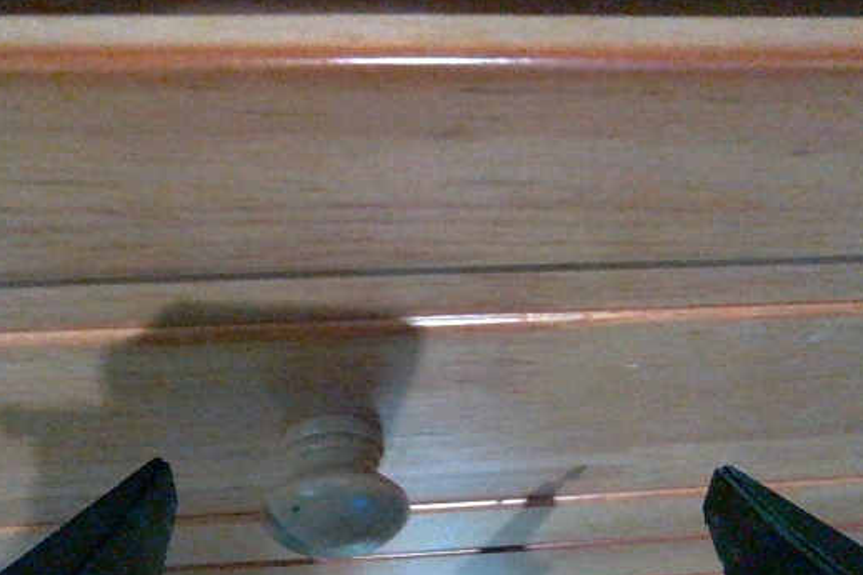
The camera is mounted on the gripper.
How far away from the viewer does the knob @ [337, 492] sit? No need to be exact. Write numbers in words.
Ten centimetres.

Based on this wrist cam shot, is the knob @ [337, 492] left of where the TCP is now? (yes/no)
Yes.

